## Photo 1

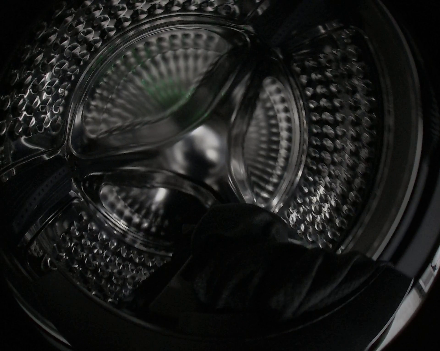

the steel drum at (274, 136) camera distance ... 24 centimeters.
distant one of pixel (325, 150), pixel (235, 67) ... Pixel (325, 150).
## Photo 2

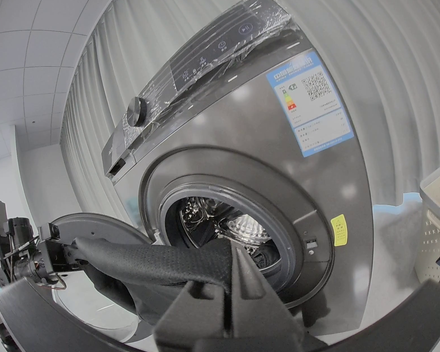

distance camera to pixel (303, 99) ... 14 centimeters.
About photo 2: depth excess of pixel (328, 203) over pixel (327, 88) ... 4 centimeters.
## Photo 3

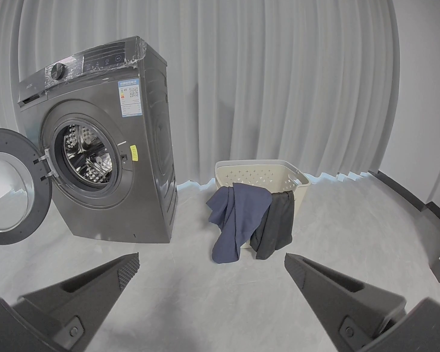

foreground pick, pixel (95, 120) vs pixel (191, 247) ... Pixel (95, 120).
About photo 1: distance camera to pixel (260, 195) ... 28 centimeters.
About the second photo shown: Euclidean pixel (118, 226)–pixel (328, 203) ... 46 centimeters.
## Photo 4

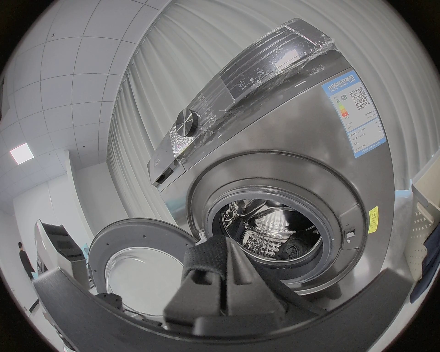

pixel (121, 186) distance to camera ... 253 centimeters.
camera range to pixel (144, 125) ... 118 centimeters.
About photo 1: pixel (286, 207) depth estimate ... 28 centimeters.
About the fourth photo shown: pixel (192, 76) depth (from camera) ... 73 centimeters.
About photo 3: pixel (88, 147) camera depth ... 71 centimeters.
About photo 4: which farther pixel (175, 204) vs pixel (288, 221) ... Pixel (288, 221).
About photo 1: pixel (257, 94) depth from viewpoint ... 18 centimeters.
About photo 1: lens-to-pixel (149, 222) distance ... 21 centimeters.
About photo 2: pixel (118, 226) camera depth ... 34 centimeters.
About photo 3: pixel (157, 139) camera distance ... 56 centimeters.
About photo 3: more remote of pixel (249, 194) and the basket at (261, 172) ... The basket at (261, 172).
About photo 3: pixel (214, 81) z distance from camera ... 90 centimeters.
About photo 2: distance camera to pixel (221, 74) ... 16 centimeters.
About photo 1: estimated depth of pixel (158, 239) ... 22 centimeters.
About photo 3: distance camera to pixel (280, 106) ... 100 centimeters.
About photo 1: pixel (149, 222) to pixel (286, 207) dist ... 32 centimeters.
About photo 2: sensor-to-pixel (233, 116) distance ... 18 centimeters.
